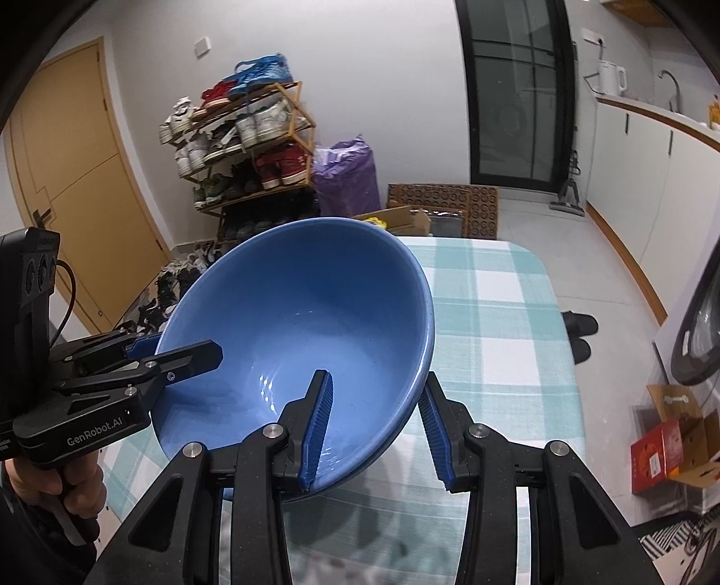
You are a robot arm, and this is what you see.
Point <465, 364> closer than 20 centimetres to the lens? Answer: no
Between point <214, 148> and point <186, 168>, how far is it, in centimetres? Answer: 20 centimetres
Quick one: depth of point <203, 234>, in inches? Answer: 66 inches
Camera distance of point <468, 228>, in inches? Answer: 44 inches
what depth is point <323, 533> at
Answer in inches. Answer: 8 inches
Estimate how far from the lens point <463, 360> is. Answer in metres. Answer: 0.34 metres
